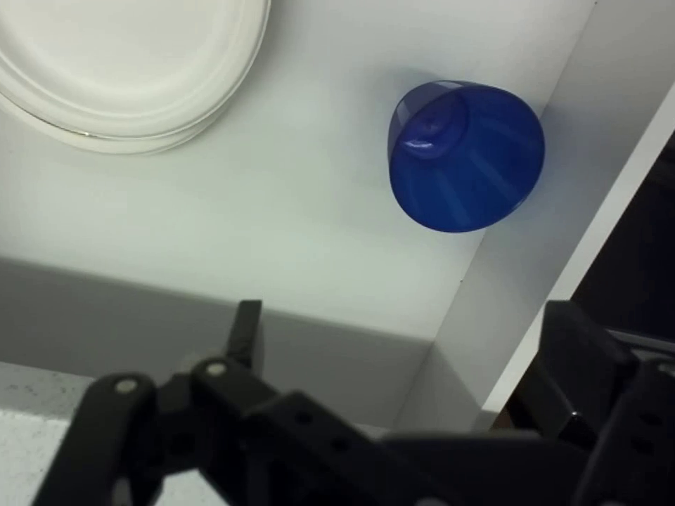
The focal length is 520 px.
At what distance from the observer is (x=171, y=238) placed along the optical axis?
0.36 meters

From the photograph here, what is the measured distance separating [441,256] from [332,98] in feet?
0.46

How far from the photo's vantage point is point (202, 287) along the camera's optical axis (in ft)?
1.26

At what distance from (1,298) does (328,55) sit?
0.30 m

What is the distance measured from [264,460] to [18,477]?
8.66 inches

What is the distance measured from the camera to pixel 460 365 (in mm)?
361

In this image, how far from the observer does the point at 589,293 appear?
0.51 m

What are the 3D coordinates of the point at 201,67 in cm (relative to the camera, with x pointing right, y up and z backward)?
(-7.8, 10.6, -28.9)

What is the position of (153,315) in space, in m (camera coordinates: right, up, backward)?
(-0.144, -0.049, -0.395)

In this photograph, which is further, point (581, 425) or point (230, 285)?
point (230, 285)

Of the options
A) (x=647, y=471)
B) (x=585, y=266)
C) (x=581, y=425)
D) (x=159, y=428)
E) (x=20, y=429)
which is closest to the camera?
(x=647, y=471)

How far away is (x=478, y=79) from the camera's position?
12.68 inches

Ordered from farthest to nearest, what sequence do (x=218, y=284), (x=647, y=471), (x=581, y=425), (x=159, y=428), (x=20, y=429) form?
(x=218, y=284)
(x=581, y=425)
(x=20, y=429)
(x=159, y=428)
(x=647, y=471)

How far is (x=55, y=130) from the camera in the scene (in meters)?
0.31

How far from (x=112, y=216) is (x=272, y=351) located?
0.536ft

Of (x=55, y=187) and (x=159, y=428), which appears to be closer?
(x=159, y=428)

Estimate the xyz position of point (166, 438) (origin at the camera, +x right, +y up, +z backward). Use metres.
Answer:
(-0.037, -0.041, -0.110)

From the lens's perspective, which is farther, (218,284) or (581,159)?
(218,284)

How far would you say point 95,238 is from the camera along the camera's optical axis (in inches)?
14.12

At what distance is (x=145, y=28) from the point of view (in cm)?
28.4

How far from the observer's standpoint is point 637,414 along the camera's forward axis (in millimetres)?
97

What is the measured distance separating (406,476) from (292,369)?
14.24 inches

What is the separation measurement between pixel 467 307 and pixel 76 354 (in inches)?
12.23
